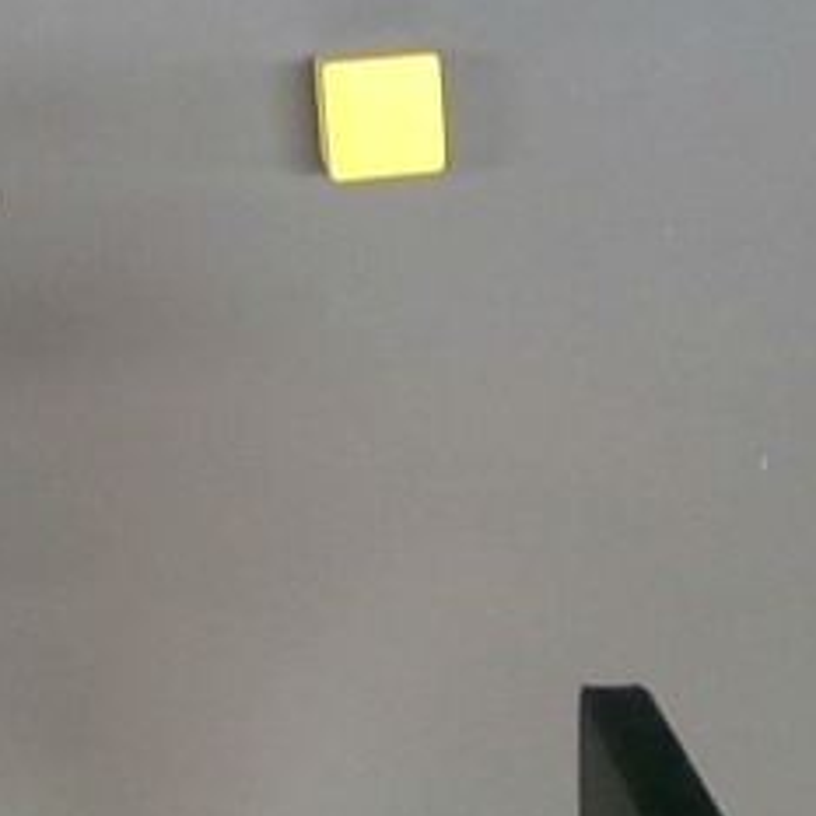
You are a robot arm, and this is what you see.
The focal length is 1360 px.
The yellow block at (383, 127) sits 57.2 centimetres from the camera.
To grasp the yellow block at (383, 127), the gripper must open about 5.1 centimetres.
